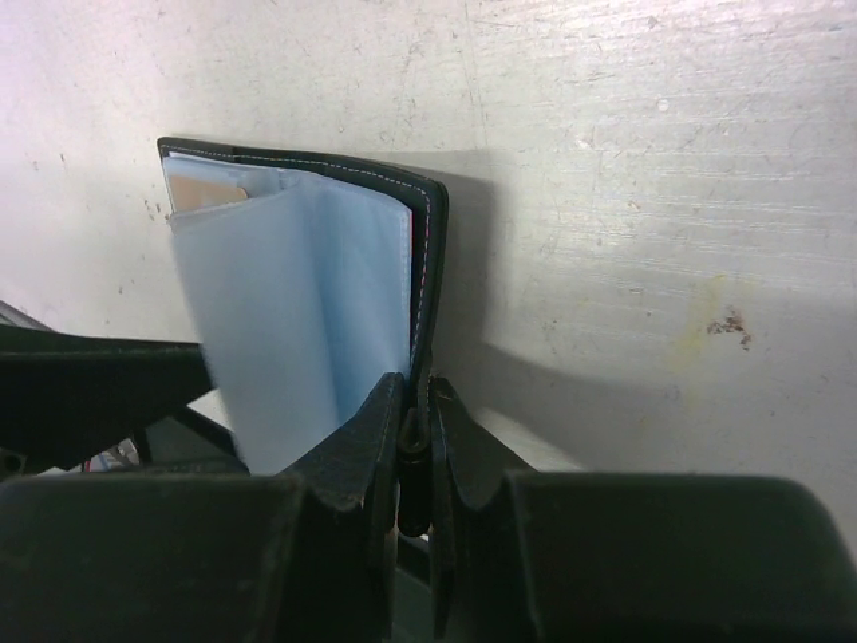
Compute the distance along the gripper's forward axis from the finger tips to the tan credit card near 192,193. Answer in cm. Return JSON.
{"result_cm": 8.4}

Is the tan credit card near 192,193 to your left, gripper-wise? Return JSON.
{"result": true}

